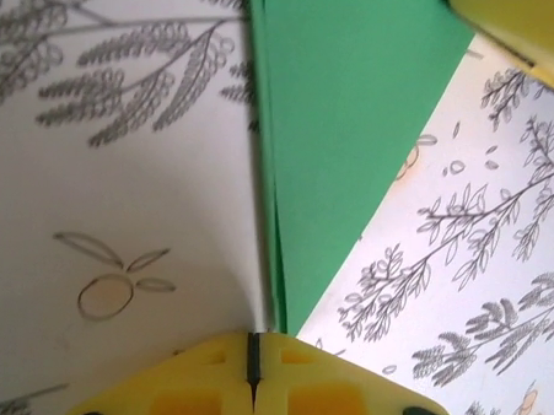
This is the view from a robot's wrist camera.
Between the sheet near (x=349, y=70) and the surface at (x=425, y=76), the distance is 2.1 centimeters.
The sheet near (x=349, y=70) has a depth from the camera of 8.5 centimeters.
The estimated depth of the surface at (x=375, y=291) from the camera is 11.4 centimeters.
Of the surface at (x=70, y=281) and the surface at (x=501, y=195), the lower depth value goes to the surface at (x=70, y=281).
